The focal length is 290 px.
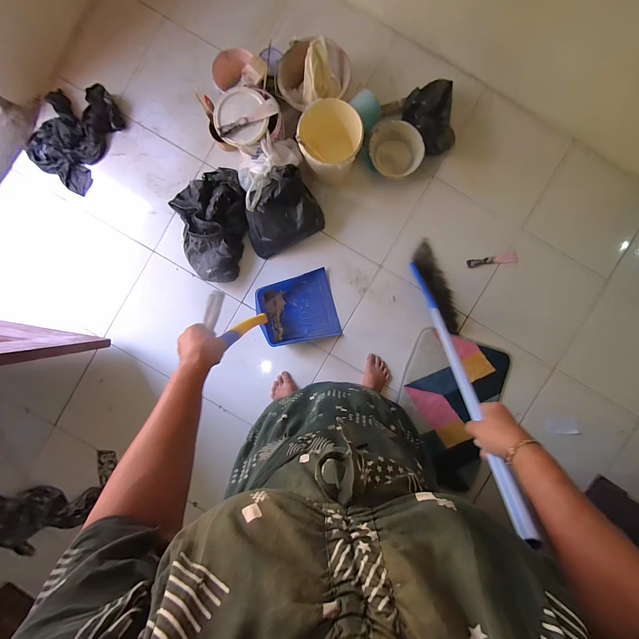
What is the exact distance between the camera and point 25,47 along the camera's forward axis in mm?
1017

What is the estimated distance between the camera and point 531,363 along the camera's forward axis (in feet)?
3.59

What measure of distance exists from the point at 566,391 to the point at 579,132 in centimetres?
109.8

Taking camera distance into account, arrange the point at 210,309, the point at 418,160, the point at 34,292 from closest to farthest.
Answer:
the point at 210,309
the point at 418,160
the point at 34,292

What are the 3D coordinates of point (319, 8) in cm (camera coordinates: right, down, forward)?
(0.1, -124.9, 115.7)

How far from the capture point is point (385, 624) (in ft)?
0.56

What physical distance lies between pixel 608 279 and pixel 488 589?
1.46 m

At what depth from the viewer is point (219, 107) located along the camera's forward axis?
907 mm

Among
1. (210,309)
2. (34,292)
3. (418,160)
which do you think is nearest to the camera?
(210,309)

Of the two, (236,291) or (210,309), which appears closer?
(210,309)

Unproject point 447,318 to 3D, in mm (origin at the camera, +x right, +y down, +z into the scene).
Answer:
(498, -2, 1123)

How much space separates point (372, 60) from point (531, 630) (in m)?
1.47

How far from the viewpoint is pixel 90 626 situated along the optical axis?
0.18 metres

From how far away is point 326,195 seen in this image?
1.08 metres

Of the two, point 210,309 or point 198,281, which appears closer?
point 210,309

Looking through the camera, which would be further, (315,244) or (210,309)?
(315,244)

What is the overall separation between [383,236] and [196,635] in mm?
1117

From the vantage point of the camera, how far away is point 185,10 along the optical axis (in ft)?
3.65

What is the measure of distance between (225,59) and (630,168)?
154.0cm

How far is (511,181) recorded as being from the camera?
109.2 cm

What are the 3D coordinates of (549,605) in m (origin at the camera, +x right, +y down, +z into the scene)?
(0.141, 0.175, 0.176)

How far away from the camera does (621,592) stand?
27.7 cm

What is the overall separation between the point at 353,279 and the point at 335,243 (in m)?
0.15
